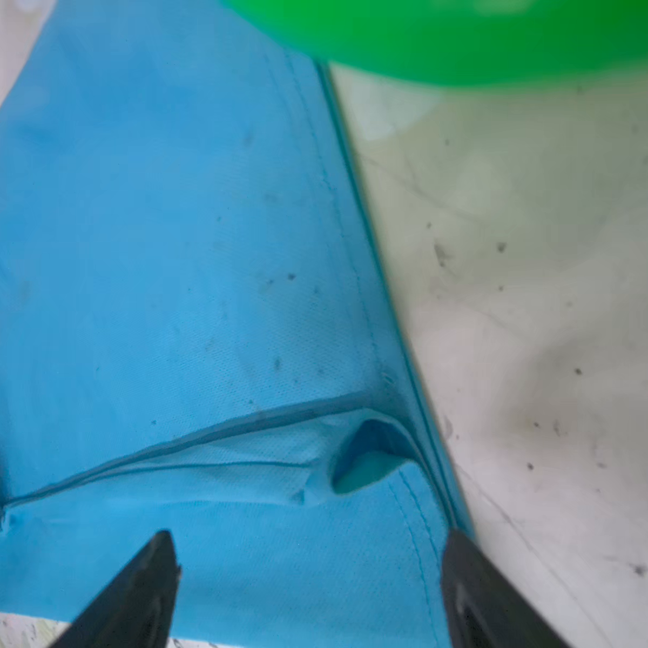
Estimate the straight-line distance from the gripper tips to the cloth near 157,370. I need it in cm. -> 13.0 cm.
